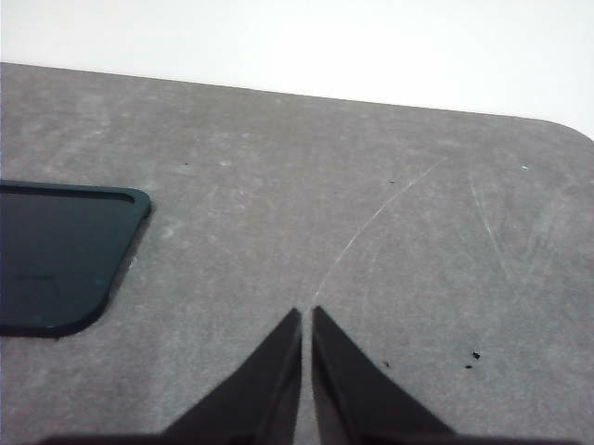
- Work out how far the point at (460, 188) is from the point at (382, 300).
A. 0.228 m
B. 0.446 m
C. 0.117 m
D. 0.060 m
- A
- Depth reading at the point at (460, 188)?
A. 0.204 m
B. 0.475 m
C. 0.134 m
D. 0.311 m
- B
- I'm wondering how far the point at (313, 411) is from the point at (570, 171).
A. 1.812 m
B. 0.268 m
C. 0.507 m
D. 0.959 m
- C
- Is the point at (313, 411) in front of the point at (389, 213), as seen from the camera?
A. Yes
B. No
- A
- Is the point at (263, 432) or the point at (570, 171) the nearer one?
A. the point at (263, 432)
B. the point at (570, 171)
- A
